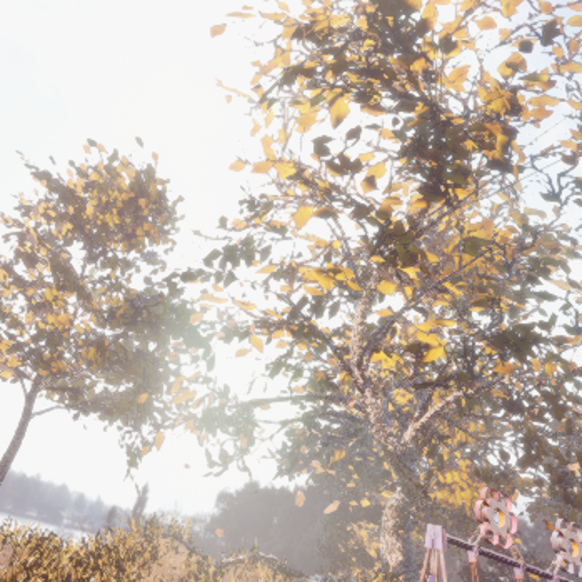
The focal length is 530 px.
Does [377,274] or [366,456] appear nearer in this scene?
[377,274]

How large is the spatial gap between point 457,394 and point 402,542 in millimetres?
10137

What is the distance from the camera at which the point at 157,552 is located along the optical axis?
75.9 feet

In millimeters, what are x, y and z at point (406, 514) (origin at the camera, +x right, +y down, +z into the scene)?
(5719, 11732, 30498)

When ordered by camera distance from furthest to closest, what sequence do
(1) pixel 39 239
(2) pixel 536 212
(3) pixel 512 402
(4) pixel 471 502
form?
1. (4) pixel 471 502
2. (1) pixel 39 239
3. (3) pixel 512 402
4. (2) pixel 536 212

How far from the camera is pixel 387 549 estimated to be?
3072cm

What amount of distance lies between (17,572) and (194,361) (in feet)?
80.3

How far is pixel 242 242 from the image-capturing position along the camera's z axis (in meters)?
19.9

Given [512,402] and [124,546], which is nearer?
[124,546]

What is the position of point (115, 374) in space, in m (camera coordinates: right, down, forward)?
(-12.94, 6.00, 37.63)

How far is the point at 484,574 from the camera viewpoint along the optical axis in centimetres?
5749

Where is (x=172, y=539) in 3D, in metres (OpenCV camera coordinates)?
(-5.61, 11.31, 24.53)

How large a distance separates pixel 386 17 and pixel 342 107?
3515mm

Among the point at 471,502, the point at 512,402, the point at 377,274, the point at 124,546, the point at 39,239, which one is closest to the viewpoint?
the point at 124,546

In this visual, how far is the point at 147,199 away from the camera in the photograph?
44.0 m

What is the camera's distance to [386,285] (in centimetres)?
2518

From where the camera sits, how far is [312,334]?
32.4 metres

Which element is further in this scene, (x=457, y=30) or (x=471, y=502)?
(x=471, y=502)

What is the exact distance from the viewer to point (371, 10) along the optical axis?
18.9 meters

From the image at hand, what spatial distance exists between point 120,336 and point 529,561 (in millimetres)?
47404

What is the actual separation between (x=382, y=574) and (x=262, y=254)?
772 inches

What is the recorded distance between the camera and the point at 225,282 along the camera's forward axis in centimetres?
1929

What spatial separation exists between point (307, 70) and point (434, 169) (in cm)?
644
